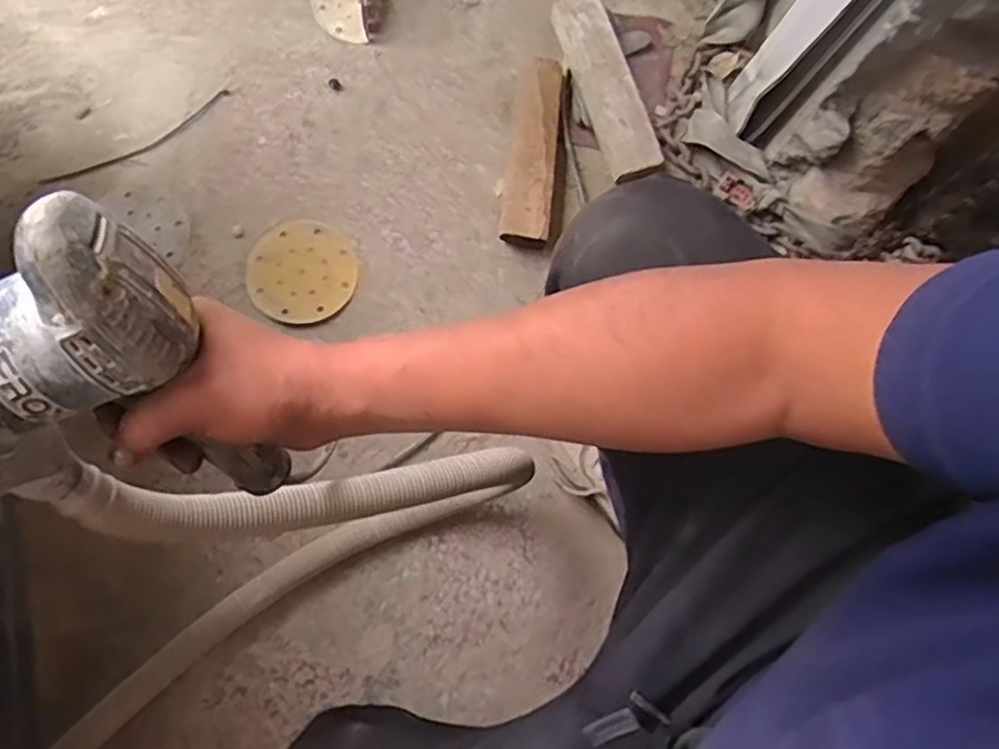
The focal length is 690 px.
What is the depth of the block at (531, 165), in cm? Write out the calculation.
Endpoints: (542, 58), (525, 247)
Real size ≈ 25.9 cm
Size in the image = √((542 − 525)² + (247 − 58)²) = 190 px
Distance = focal length × real size / size in the image = 690 × 25.9 / 190 = 94.1 cm
